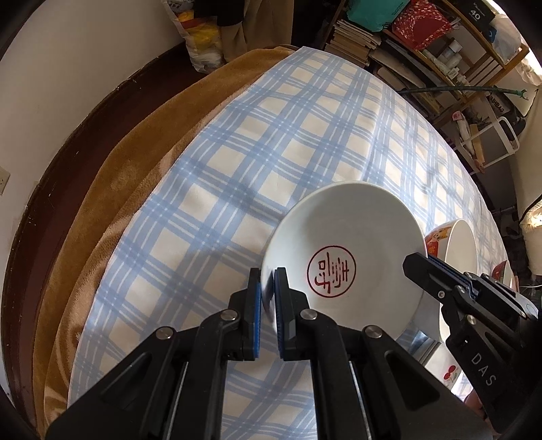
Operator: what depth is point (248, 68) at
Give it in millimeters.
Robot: 284 millimeters
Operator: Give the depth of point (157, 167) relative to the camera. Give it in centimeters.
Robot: 19.5 centimeters
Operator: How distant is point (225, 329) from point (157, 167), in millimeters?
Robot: 188 millimeters
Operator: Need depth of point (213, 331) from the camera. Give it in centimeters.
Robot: 6.6 centimeters
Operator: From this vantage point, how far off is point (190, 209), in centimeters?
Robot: 17.7 centimeters
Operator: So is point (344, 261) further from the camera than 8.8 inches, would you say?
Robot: nope
